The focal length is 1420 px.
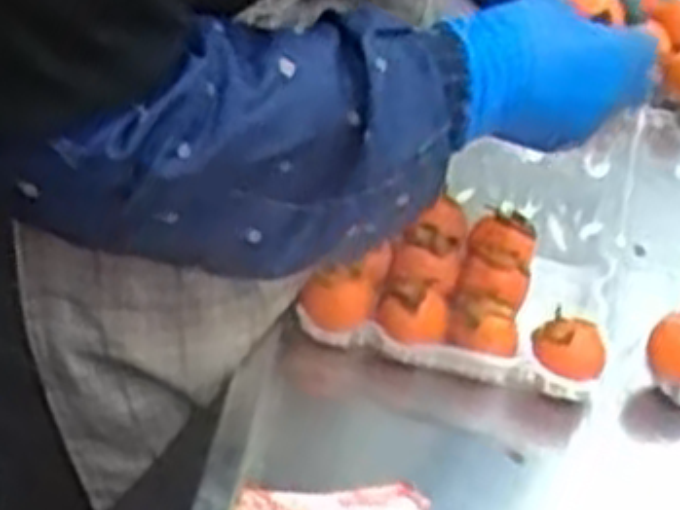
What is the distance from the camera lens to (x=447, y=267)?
86.3 cm

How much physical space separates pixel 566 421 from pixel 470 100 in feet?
0.73

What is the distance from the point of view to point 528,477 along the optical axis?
886 mm

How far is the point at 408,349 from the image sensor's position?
0.84 meters

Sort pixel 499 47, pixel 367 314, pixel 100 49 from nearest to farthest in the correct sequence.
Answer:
pixel 100 49 < pixel 499 47 < pixel 367 314

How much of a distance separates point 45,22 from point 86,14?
18 millimetres

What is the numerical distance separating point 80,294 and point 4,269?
0.154 ft

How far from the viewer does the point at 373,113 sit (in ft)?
2.25

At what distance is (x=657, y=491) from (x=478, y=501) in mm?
106

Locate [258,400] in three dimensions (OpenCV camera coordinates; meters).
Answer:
(-0.047, 0.081, 0.811)

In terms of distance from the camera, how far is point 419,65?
0.70 m

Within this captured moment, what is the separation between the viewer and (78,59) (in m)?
0.59

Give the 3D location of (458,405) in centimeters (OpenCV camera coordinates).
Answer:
(7.0, 8.9, 85.8)

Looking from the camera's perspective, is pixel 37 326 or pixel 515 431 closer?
pixel 37 326

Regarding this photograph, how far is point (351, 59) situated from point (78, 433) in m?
0.29

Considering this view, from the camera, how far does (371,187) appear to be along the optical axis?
0.69 meters

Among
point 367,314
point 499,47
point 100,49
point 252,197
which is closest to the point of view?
point 100,49

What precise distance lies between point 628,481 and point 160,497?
0.28 meters

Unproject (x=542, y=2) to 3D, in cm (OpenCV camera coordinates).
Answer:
(11.6, -14.4, 81.2)

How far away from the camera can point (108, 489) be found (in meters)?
0.86

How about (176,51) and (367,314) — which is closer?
(176,51)

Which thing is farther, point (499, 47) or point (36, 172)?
point (499, 47)

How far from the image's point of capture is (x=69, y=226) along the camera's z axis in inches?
25.20
